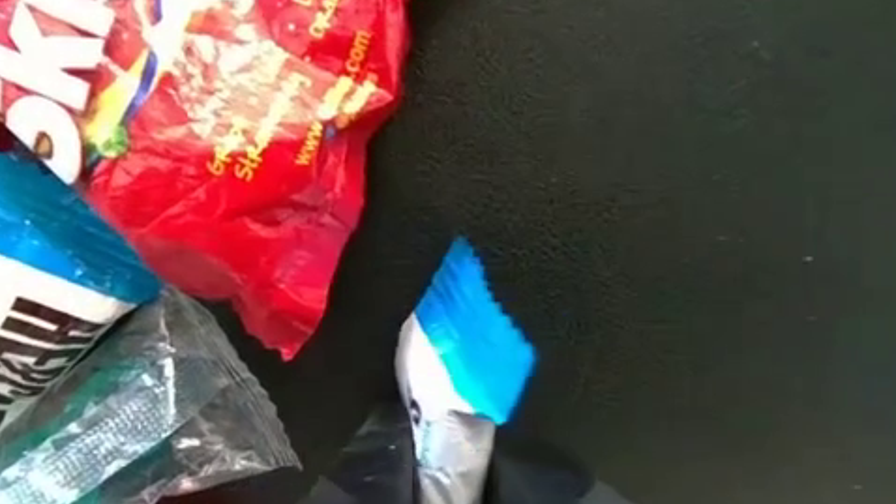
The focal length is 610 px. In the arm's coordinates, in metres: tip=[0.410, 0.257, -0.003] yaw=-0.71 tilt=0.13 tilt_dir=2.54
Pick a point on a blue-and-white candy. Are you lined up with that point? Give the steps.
Blue-and-white candy: pixel (450, 428)
Going straight down, the gripper lands at: (453, 426)
Offset right in the picture ≈ 0.000 m
Offset up in the picture ≈ 0.013 m
Picture right, in the arm's axes = (cos(yaw), sin(yaw)) = (cos(-0.71), sin(-0.71)) = (0.758, -0.652)
Picture up, in the arm's axes = (-sin(yaw), cos(yaw)) = (0.652, 0.758)
Move = offset right × picture right + offset up × picture up = 0.000 × (0.758, -0.652) + 0.013 × (0.652, 0.758) = (0.008, 0.010) m
Target = tip + move = (0.410, 0.257) + (0.008, 0.010) = (0.418, 0.267) m
Distance to move = √(0.008² + 0.010²) = 0.013 m
Lined up (within 0.02 m)? 0.013 < 0.02, so yes
